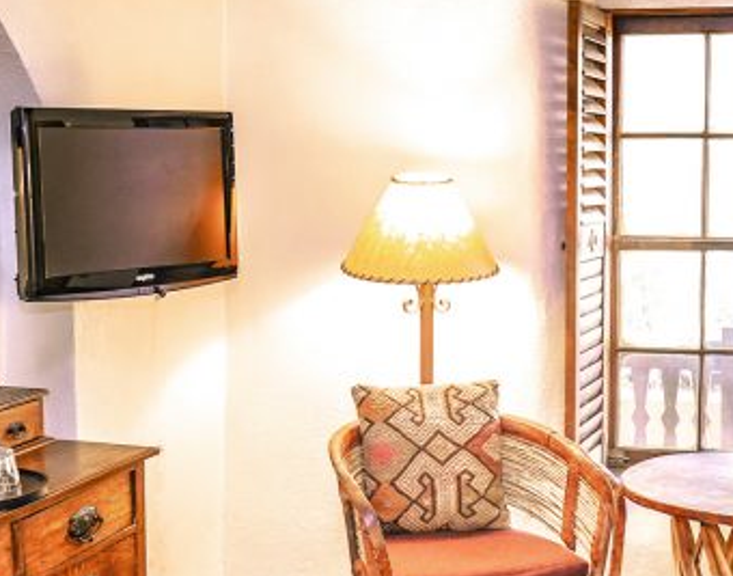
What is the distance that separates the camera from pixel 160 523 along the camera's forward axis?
14.1ft

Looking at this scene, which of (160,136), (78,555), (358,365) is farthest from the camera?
(358,365)

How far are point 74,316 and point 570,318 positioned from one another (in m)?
1.38

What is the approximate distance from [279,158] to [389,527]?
1.33 m

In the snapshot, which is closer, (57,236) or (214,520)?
(57,236)

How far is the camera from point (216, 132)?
13.3ft

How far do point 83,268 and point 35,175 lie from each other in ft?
0.94

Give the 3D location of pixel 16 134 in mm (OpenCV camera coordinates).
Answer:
(-832, -364, 3385)

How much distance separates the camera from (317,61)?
445 cm

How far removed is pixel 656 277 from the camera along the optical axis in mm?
4367

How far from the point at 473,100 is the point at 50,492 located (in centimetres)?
189

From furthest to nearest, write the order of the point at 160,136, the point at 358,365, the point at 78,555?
the point at 358,365 > the point at 160,136 > the point at 78,555

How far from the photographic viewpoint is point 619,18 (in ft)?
14.1

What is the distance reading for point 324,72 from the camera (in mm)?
4451

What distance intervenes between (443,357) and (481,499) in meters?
0.72

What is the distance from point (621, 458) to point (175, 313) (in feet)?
4.75

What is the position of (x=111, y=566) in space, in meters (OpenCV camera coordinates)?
(-0.61, 0.66, 3.37)

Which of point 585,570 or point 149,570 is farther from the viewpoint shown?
point 149,570

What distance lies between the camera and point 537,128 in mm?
4277

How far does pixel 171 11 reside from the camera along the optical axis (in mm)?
4227

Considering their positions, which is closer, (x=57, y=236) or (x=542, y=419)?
(x=57, y=236)

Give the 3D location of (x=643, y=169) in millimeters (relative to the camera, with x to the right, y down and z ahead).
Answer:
(864, -369, 4362)

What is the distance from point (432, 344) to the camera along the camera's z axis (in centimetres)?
420
